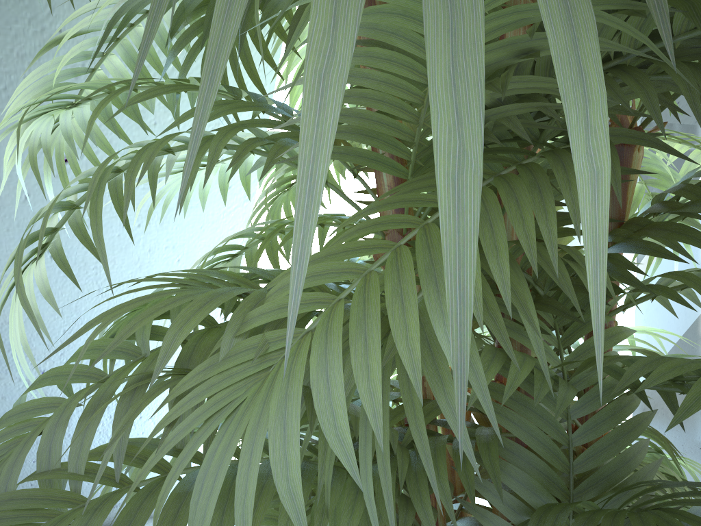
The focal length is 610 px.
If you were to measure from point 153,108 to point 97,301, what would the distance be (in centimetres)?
100

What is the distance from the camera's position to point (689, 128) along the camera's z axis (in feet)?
5.30

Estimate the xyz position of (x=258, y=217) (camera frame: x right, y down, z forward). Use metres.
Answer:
(-0.11, -0.05, 0.73)

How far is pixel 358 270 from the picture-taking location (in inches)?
13.0

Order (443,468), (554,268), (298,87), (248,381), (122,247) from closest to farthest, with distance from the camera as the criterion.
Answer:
(248,381) → (554,268) → (443,468) → (298,87) → (122,247)

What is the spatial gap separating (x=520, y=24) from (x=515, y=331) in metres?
0.24

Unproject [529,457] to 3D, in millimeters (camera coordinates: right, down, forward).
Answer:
(127, 137, 429)

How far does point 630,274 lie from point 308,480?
0.26 m

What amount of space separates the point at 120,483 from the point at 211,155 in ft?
0.67

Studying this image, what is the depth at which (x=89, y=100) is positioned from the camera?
54cm

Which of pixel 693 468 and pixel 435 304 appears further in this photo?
pixel 693 468

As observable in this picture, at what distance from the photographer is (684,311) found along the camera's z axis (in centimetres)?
166

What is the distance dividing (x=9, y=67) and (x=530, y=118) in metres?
1.01

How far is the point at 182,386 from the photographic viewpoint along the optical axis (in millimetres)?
320

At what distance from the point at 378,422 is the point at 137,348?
0.71 ft

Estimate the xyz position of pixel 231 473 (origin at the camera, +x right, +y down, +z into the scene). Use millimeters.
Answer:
(-72, 127, 366)

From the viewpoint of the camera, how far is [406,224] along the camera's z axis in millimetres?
349

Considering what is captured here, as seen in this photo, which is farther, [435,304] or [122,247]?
[122,247]

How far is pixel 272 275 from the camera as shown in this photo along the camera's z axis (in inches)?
15.7

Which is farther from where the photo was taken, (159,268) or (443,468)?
(159,268)

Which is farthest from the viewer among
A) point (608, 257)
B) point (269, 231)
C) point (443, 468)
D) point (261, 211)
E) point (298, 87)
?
point (298, 87)

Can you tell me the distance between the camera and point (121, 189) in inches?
20.1

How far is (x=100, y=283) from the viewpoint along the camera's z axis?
57.3 inches
